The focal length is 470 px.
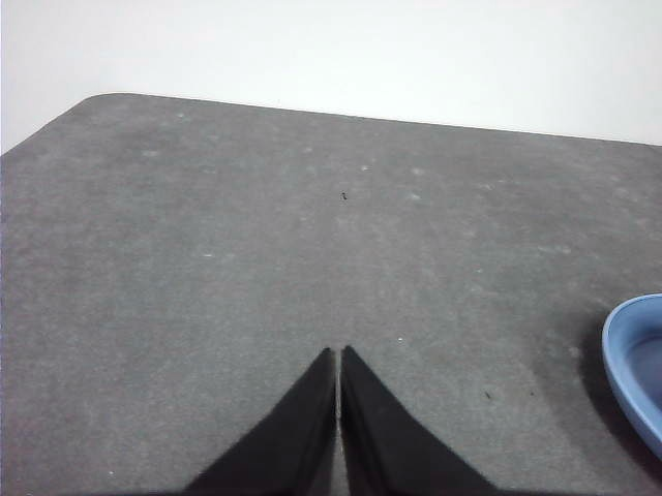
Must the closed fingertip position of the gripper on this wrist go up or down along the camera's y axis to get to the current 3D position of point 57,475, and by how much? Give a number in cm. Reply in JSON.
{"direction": "down", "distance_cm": 7.1}

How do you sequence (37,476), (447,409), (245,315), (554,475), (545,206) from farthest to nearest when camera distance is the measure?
(545,206)
(245,315)
(447,409)
(554,475)
(37,476)

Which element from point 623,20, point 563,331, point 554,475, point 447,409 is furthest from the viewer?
point 623,20

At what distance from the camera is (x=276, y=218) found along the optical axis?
1.396ft

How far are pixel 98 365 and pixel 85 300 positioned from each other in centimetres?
6.2

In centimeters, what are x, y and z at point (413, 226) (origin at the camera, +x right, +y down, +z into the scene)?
(7.0, -2.1, 44.1)

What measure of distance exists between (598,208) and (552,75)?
0.888 feet

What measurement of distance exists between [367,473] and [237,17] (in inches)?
26.29

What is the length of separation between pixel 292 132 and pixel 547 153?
0.36 metres

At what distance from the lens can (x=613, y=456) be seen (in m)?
0.25

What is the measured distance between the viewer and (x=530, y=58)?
67.8cm

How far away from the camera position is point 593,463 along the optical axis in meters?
0.24

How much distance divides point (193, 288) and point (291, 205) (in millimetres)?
152

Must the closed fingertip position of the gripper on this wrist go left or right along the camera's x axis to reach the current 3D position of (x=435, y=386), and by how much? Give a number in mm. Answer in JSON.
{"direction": "right", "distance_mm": 56}

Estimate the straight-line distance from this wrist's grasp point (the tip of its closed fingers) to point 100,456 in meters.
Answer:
0.16

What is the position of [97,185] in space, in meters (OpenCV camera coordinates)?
(-0.224, -0.059, 0.439)

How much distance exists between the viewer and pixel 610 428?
26.5cm

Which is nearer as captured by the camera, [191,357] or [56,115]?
[191,357]

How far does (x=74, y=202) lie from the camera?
40.9 cm

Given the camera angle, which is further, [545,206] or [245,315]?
[545,206]

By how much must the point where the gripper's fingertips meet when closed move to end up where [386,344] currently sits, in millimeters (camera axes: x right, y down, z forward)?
(29, 32, 179)

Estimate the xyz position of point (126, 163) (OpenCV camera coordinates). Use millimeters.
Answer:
(-218, -87, 485)

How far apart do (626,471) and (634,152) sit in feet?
2.02

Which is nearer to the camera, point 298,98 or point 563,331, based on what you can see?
point 563,331

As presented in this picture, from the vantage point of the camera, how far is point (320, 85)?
685mm

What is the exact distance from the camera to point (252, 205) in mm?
441

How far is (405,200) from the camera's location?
0.49m
